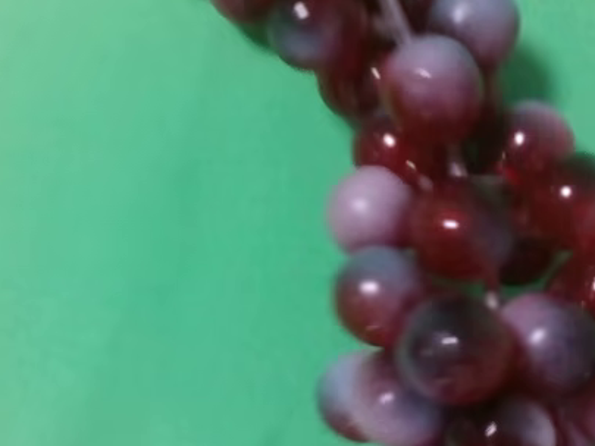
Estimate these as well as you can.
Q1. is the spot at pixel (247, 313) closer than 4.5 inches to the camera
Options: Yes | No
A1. No

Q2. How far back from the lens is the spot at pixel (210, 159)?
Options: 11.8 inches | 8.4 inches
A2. 8.4 inches

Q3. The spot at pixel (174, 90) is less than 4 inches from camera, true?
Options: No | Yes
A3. No

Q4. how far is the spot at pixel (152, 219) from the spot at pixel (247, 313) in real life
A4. 1.3 inches

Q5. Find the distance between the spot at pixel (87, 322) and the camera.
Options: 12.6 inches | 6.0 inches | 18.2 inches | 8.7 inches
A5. 8.7 inches

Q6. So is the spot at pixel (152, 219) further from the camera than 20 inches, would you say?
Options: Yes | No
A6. No

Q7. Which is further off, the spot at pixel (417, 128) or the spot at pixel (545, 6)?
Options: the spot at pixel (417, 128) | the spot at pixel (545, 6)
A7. the spot at pixel (545, 6)

